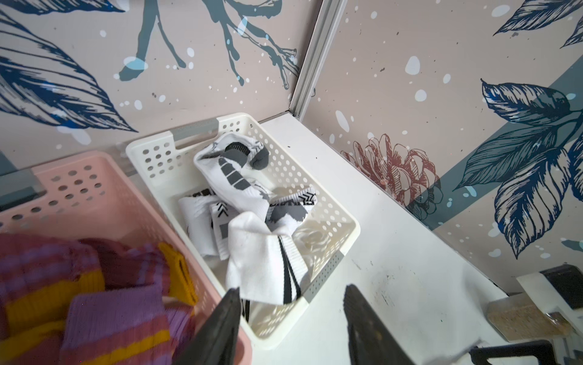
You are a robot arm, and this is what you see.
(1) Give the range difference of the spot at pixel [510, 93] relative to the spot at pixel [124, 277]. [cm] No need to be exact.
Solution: 13 cm
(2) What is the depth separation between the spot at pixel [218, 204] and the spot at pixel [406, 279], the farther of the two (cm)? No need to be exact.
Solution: 8 cm
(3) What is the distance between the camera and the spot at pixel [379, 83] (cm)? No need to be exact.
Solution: 49 cm
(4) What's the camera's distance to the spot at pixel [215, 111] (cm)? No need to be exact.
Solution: 46 cm
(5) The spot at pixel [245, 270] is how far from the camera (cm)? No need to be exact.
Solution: 23 cm
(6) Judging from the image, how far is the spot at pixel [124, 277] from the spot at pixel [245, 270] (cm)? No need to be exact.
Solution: 14 cm
